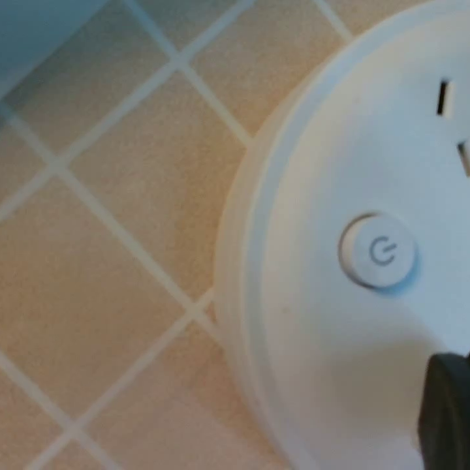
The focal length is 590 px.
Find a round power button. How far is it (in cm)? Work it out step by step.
Location: (377, 255)
Endpoints: (340, 250), (416, 250)
Apparent span = 416 - 340 = 76 px
Physical span ≈ 1.6 cm
Distance = focal length · physical span / apparent span = 590 · 1.6 / 76 = 12.4 cm
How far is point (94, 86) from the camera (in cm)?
13.7
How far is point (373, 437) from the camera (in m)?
0.124
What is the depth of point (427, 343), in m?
0.127
